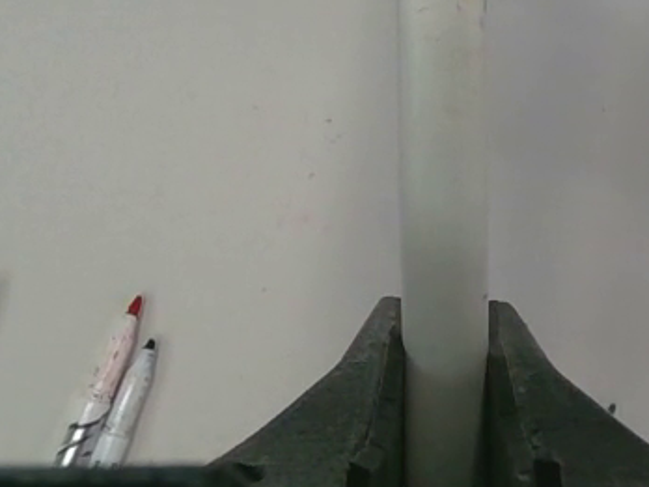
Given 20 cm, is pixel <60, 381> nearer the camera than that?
no
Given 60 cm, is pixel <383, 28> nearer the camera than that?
yes
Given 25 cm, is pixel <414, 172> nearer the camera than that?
yes
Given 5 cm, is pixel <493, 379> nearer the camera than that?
no
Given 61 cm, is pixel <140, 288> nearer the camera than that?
yes
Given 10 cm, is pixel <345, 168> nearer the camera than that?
no
